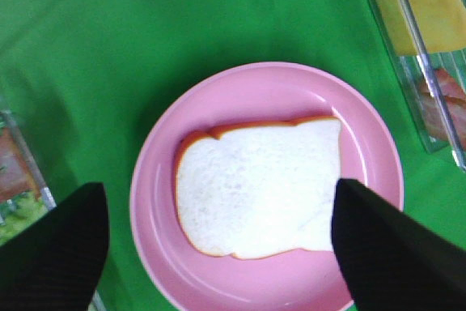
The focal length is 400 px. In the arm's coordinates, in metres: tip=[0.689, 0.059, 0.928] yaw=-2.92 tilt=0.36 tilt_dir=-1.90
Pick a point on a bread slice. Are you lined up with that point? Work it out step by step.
Bread slice: at (255, 182)
Spot straight below the gripper: (168, 133)
Error right in the picture ~ 0.065 m
Error up in the picture ~ -0.037 m
Picture right, in the arm's axes = (cos(yaw), sin(yaw)) = (cos(-2.92), sin(-2.92)) = (-0.976, -0.220)
Picture up, in the arm's axes = (-sin(yaw), cos(yaw)) = (0.220, -0.976)
Move = error right * picture right + error up * picture up = 0.065 * (-0.976, -0.220) + (-0.037) * (0.220, -0.976) = (-0.072, 0.022) m
Target = tip + move = (0.689, 0.059) + (-0.072, 0.022) = (0.617, 0.081) m
Distance to move = sqrt((-0.072)**2 + 0.022**2) = 0.075 m
Lined up (within 0.02 m)? 0.075 >= 0.02, so no
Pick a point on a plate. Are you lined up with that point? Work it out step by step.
Plate: at (294, 283)
Spot straight below the gripper: (168, 133)
Error right in the picture ~ 0.106 m
Error up in the picture ~ -0.125 m
Picture right, in the arm's axes = (cos(yaw), sin(yaw)) = (cos(-2.92), sin(-2.92)) = (-0.976, -0.220)
Picture up, in the arm's axes = (-sin(yaw), cos(yaw)) = (0.220, -0.976)
Move = error right * picture right + error up * picture up = 0.106 * (-0.976, -0.220) + (-0.125) * (0.220, -0.976) = (-0.131, 0.099) m
Target = tip + move = (0.689, 0.059) + (-0.131, 0.099) = (0.558, 0.158) m
Distance to move = sqrt((-0.131)**2 + 0.099**2) = 0.164 m
Lined up (within 0.02 m)? 0.164 >= 0.02, so no
